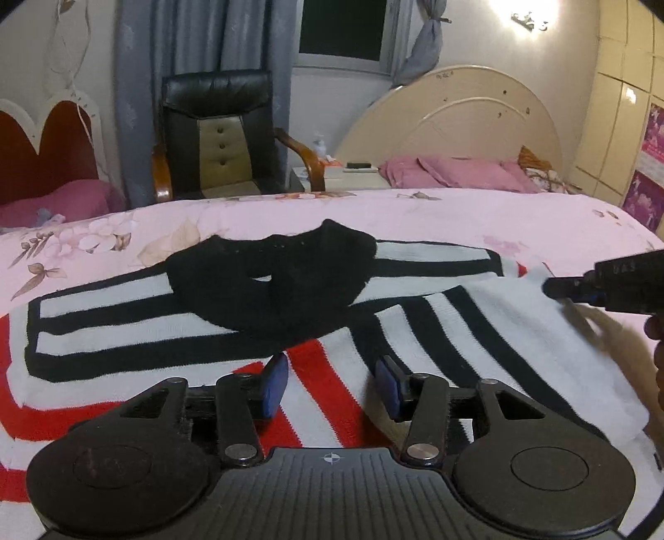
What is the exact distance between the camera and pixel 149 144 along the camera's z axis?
1055 millimetres

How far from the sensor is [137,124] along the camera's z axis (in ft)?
3.210

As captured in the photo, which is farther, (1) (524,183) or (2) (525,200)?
(1) (524,183)

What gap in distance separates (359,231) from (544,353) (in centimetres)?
17.3

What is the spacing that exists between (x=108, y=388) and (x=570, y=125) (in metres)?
2.958

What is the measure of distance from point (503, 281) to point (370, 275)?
0.353 ft

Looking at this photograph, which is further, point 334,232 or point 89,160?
point 89,160

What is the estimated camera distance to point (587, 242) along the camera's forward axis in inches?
13.31

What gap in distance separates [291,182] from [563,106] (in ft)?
7.220

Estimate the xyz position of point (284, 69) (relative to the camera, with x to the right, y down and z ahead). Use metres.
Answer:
(-0.197, -0.909, 1.053)

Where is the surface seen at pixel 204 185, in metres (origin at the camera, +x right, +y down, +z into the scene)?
(-0.478, -0.388, 1.054)

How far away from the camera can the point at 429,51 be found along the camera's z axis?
3.838 ft

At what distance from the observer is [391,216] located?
0.987 feet

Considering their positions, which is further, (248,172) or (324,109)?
(324,109)

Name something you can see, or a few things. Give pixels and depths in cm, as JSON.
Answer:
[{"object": "black collar", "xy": [270, 278], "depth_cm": 20.8}, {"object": "sweater", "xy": [208, 316], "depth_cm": 17.6}, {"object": "bed", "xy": [477, 212], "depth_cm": 34.5}]

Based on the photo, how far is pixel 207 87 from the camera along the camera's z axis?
89.5 centimetres

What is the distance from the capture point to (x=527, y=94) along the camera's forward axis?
56.79 inches

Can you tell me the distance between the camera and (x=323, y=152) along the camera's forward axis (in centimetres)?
144.6
